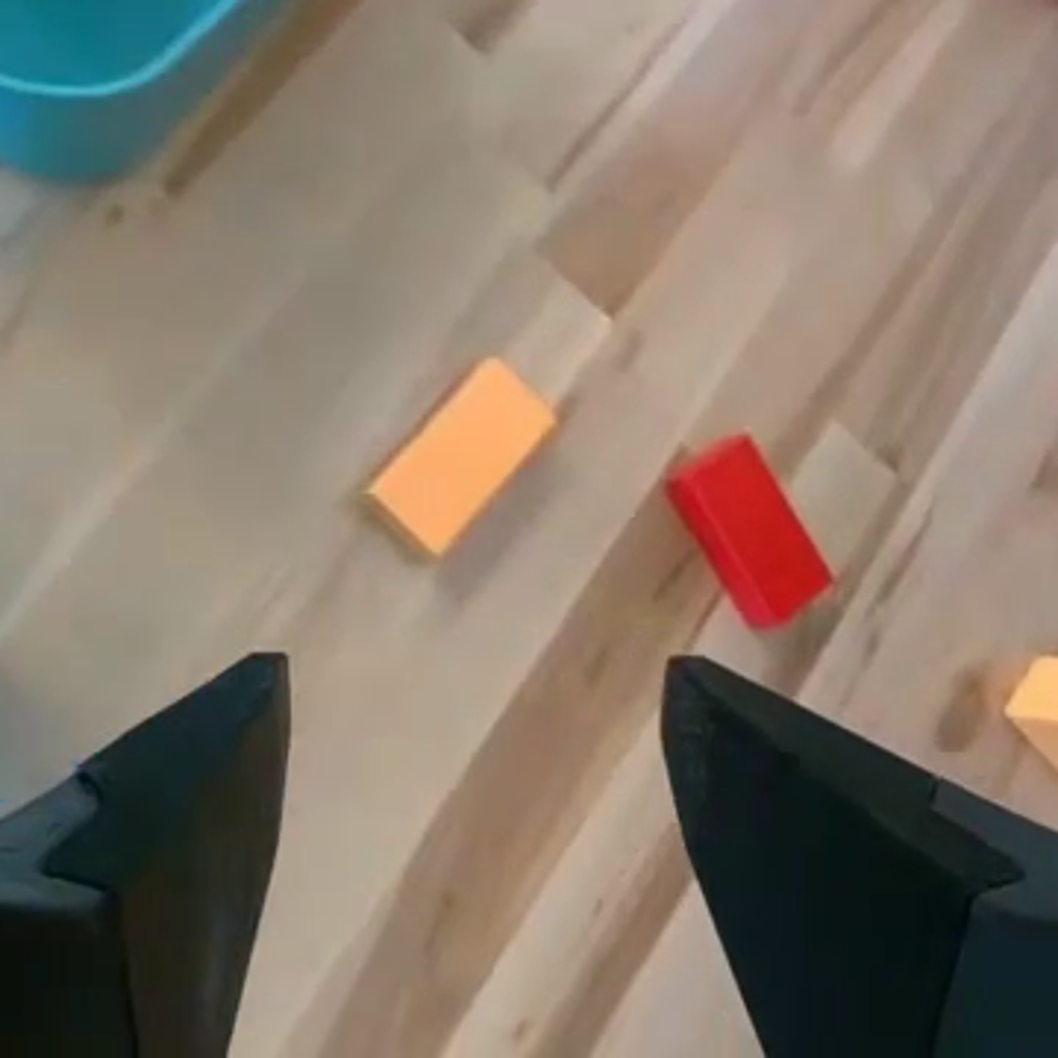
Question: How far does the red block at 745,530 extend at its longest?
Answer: 0.064 m

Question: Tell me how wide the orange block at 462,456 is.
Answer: 0.031 m

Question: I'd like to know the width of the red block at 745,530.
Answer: 0.035 m

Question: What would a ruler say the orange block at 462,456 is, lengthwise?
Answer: 0.063 m

